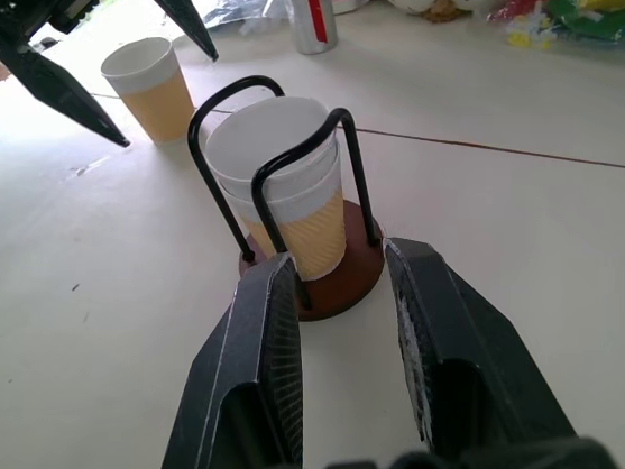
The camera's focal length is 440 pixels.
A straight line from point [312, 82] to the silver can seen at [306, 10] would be 8.2 cm long.
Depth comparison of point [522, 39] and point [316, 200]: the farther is point [522, 39].
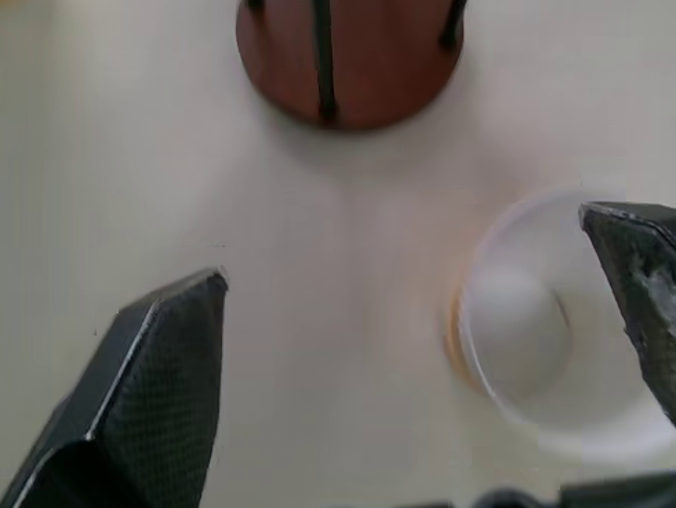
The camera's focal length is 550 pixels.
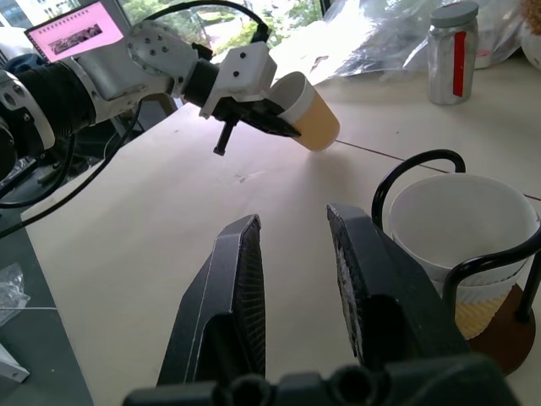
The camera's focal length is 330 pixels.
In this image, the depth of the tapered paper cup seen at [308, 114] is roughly 39.3 cm.
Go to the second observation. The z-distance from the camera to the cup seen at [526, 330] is 22.6 cm.
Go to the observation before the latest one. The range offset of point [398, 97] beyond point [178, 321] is 15.4 cm.
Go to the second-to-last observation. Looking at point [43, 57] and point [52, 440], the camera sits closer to point [52, 440].
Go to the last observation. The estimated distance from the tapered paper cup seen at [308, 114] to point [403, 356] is 35.6 cm.
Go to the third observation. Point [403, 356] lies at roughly 6.3 cm from the camera.
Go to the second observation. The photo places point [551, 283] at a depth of 23.1 cm.
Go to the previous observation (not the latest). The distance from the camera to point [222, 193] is 22.8 cm.
